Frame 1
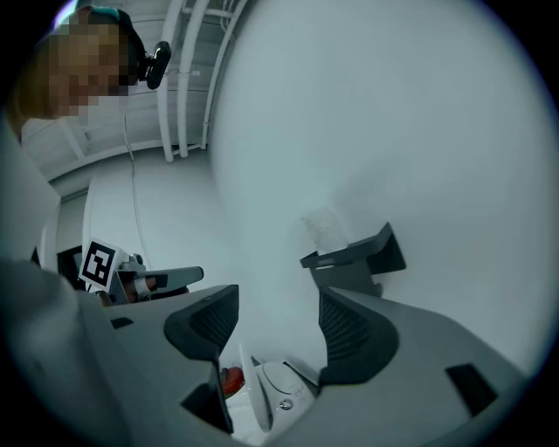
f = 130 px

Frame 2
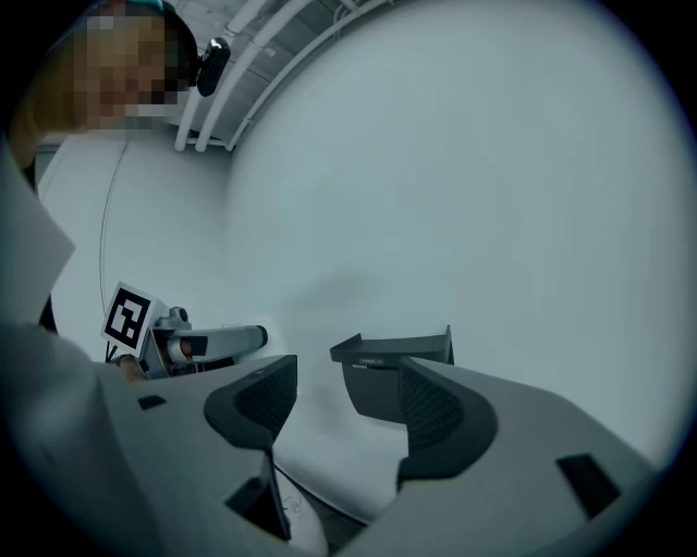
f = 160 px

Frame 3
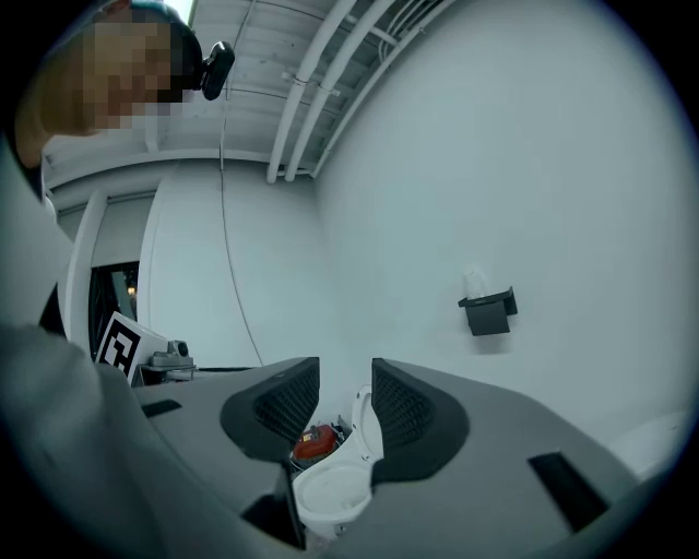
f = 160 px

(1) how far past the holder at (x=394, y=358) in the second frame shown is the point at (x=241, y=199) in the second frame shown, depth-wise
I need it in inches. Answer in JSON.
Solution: {"result_in": 24.8}
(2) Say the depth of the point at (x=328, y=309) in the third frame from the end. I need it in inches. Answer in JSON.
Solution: {"result_in": 3.1}
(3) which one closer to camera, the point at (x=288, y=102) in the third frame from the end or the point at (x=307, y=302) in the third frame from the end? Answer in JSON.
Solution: {"result": "point at (x=288, y=102) in the third frame from the end"}
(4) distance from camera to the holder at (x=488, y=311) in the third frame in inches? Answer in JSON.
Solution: {"result_in": 17.1}
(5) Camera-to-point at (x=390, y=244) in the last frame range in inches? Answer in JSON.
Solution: {"result_in": 35.6}
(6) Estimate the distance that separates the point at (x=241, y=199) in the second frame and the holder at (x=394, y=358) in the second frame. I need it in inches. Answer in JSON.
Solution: {"result_in": 42.9}
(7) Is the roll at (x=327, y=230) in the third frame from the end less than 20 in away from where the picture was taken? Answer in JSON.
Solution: {"result": true}
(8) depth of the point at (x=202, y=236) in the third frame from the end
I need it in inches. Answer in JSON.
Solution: {"result_in": 45.0}
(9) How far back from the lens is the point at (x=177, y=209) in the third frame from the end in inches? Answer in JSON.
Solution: {"result_in": 44.5}
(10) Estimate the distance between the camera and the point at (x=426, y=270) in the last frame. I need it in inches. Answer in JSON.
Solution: {"result_in": 28.7}
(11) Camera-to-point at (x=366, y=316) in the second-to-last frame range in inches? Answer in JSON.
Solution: {"result_in": 13.1}
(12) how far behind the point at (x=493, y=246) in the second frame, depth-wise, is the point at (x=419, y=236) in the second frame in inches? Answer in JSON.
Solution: {"result_in": 2.8}
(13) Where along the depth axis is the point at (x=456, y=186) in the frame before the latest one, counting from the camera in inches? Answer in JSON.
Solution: {"result_in": 8.9}
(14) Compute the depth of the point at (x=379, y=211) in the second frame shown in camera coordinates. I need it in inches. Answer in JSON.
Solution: {"result_in": 12.4}
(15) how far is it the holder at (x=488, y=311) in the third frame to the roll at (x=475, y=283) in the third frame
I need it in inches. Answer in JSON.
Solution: {"result_in": 4.4}
